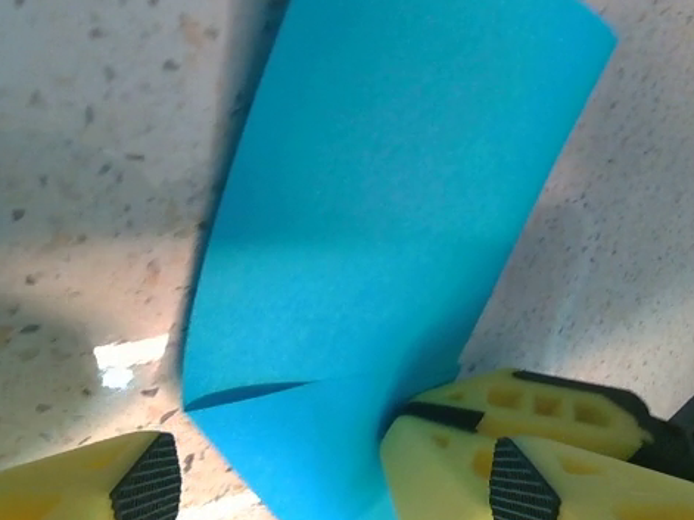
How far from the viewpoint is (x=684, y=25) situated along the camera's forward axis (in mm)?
217

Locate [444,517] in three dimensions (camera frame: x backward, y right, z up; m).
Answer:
(-0.138, 0.023, -0.061)

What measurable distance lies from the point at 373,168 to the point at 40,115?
2.67 inches

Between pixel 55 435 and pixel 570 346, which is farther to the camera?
pixel 570 346

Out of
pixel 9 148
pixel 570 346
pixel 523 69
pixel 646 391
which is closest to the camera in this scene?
pixel 9 148

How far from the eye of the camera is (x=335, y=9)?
0.10 m

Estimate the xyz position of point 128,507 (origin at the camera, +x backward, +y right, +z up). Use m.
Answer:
(-0.074, -0.028, -0.032)

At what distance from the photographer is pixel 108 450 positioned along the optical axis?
80 mm

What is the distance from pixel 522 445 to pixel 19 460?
0.260ft

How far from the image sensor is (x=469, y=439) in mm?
150

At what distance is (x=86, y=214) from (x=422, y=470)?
10.3 centimetres

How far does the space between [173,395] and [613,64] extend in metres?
0.17

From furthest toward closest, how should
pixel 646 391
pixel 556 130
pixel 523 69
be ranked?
pixel 646 391 → pixel 556 130 → pixel 523 69

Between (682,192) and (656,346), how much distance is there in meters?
0.11

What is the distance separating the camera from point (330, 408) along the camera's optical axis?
5.66 inches

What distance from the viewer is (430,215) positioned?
144 millimetres

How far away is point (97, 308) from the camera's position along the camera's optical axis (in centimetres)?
9.2

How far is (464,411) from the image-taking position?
0.16 meters

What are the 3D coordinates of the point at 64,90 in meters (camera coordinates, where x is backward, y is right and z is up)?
(-0.078, -0.039, 0.024)

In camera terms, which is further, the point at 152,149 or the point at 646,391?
the point at 646,391

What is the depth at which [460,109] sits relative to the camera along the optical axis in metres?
0.14

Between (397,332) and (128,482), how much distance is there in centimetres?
8.9
